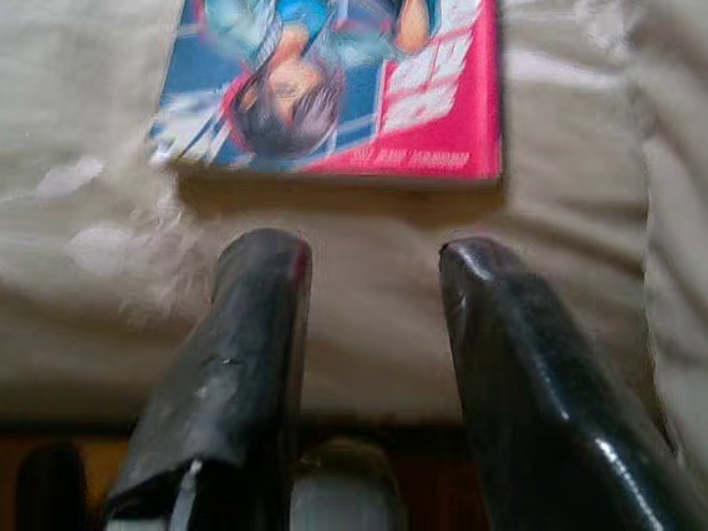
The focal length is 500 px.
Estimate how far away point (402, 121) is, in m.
0.218
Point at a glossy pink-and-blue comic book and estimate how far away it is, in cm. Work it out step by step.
Position in the image: (340, 51)
Edges: (169, 59), (499, 59)
Size in pixels = 499 - 169 = 330 px
Real size ≈ 15.0 cm
Depth = focal length × real size / size in pixels = 500 × 15.0 / 330 = 22.7 cm
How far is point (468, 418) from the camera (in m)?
0.086
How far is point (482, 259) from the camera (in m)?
0.089
